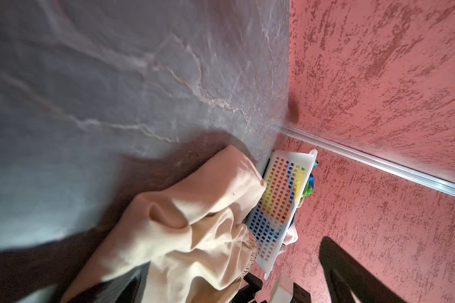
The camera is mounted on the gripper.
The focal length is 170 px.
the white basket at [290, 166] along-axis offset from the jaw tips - 31.2 cm
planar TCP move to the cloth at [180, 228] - left: 2.7 cm / up: 1.6 cm
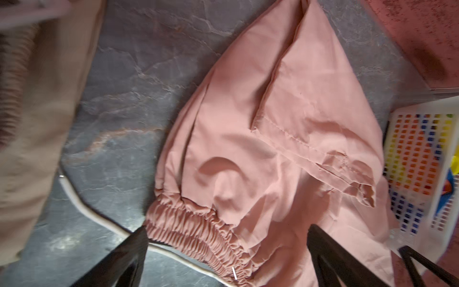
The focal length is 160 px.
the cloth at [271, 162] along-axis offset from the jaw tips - 12.0 cm
